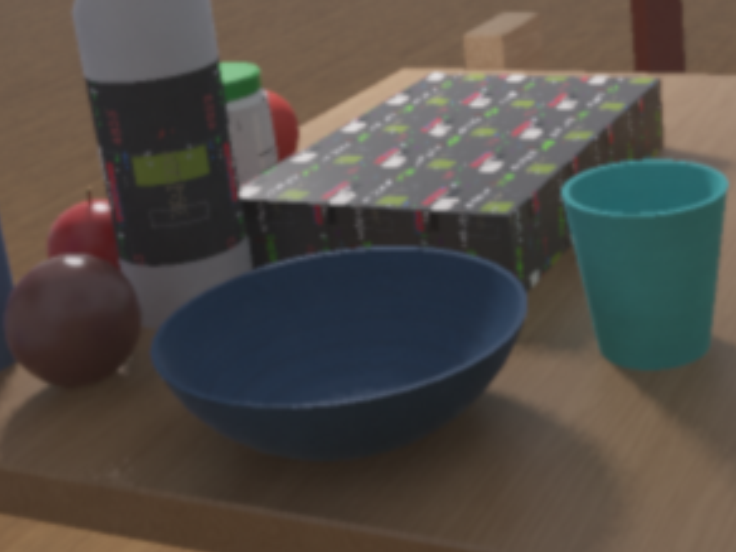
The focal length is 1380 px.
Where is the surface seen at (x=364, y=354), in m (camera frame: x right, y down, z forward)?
(-0.002, 0.041, 0.744)

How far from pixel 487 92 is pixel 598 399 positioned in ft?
1.326

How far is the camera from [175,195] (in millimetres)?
799

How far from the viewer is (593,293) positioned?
2.298 feet

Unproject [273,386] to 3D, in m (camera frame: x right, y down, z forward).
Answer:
(-0.048, 0.056, 0.726)

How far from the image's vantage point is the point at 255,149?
98.2 centimetres

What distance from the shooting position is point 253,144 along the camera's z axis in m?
0.979

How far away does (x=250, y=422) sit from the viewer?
61.2 cm

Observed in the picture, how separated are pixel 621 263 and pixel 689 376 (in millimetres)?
69

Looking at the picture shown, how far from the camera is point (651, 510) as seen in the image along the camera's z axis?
0.585m

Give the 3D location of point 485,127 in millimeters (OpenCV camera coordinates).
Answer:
(80, -102, 946)

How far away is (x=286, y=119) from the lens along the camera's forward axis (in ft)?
3.463

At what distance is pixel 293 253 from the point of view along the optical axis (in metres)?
0.863

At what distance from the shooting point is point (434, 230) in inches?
31.78
